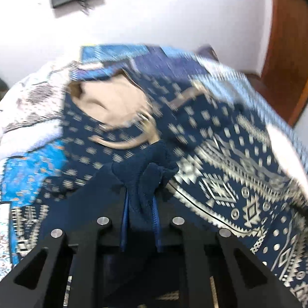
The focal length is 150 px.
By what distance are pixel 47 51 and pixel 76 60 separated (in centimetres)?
88.7

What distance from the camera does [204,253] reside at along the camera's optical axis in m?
0.05

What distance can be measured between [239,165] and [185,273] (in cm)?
17.0

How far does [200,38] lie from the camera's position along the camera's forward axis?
113.3cm

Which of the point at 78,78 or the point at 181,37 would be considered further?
the point at 181,37

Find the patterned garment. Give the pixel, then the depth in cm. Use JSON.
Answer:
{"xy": [221, 181], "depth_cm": 16.8}

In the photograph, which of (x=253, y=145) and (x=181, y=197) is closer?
(x=181, y=197)

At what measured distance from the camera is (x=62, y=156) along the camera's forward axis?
241 mm

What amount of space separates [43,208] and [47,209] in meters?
0.01

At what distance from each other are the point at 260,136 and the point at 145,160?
0.19 metres

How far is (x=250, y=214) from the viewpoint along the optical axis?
147 millimetres

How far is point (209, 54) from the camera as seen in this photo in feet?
3.77

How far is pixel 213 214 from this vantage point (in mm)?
149

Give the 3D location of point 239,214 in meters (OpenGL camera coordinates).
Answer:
(0.099, -0.069, -0.146)

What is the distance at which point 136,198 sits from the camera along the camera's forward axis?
0.11m

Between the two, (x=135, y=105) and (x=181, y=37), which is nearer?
(x=135, y=105)

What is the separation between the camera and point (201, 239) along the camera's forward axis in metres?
0.06

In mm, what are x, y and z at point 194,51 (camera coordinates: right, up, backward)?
(432, 1020, -1247)
